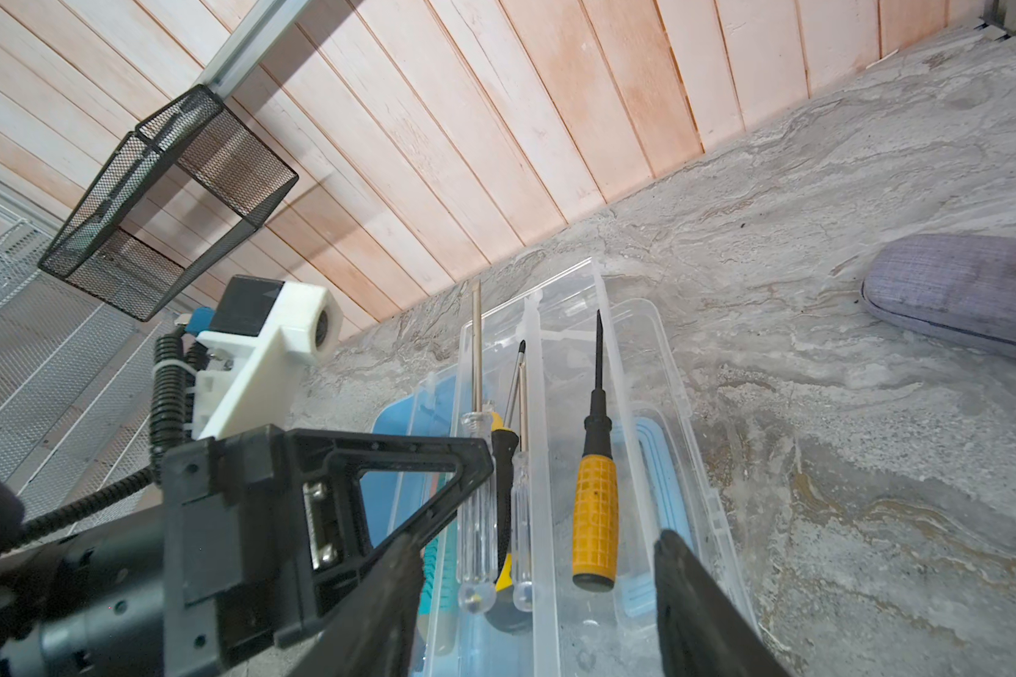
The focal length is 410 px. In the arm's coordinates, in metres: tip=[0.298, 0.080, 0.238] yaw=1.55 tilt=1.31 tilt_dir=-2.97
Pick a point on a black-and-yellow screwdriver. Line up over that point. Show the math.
Black-and-yellow screwdriver: pixel (596, 492)
Where the gripper would land: (755, 670)
Gap right in the image ≈ -0.024 m
Gap up in the image ≈ 0.055 m
Image right, in the arm's axes = (cos(yaw), sin(yaw)) = (cos(1.55), sin(1.55)) = (0.021, 1.000)
Image up, in the arm's axes = (-sin(yaw), cos(yaw)) = (-1.000, 0.021)
Move = gap right × image right + gap up × image up = -0.024 × (0.021, 1.000) + 0.055 × (-1.000, 0.021) = (-0.056, -0.023) m
New position = tip + move = (0.298, 0.080) + (-0.056, -0.023) = (0.242, 0.057) m
Distance to move = √((-0.056)² + (-0.023)²) = 0.061 m
Lined up to begin with (within 0.02 m)? 0.061 ≥ 0.02, so no
